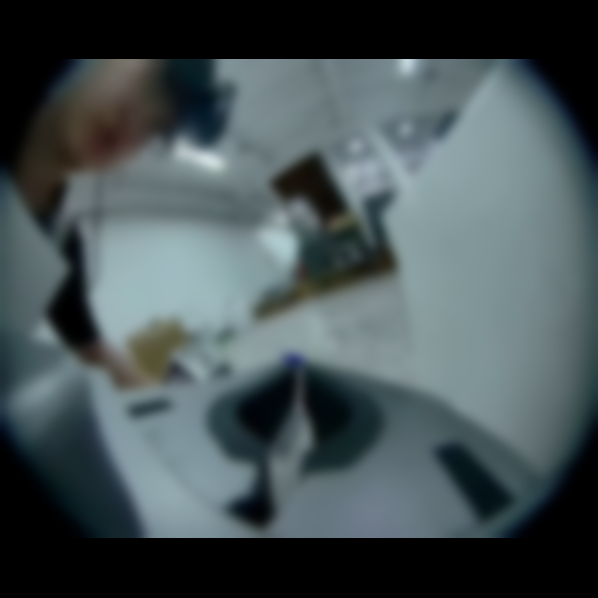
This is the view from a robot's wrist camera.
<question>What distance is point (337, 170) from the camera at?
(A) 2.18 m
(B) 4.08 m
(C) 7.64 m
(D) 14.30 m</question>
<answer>(A)</answer>
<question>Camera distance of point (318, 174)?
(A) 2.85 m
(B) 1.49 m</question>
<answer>(A)</answer>
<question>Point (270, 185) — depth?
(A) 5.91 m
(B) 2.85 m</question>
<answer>(B)</answer>
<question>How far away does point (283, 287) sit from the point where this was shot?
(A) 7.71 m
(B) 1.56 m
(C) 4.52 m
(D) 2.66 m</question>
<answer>(C)</answer>
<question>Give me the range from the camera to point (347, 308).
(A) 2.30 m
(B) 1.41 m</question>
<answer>(B)</answer>
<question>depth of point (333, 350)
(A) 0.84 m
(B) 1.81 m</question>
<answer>(A)</answer>
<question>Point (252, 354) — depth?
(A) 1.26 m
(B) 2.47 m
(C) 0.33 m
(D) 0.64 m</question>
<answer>(A)</answer>
